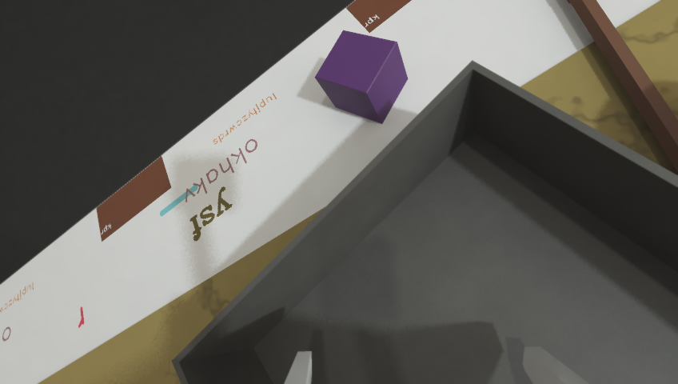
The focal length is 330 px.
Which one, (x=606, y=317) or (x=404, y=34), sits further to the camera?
(x=404, y=34)

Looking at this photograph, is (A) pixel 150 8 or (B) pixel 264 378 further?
(A) pixel 150 8

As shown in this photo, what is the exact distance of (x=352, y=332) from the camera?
0.516ft

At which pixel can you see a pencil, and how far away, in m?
(631, 76), 0.142 m

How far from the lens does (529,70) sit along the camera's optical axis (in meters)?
0.169

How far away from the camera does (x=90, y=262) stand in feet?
0.810

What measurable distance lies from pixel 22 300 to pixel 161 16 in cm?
191.0

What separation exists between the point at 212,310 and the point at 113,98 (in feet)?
6.171

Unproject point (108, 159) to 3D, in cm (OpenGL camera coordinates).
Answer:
(-106.3, 14.9, -151.1)

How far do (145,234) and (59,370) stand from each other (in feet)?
0.348

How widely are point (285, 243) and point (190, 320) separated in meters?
0.075

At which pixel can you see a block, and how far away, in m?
(363,75), 0.167 m

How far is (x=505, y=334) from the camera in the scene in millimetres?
135

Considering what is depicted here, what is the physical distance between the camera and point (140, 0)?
186.6 cm

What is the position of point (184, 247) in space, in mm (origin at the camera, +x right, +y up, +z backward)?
(-103, -37, -218)

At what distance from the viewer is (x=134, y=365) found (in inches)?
7.93

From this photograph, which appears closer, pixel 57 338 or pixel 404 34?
pixel 404 34

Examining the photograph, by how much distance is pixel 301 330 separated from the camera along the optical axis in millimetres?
167

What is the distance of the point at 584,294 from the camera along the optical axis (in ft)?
0.424
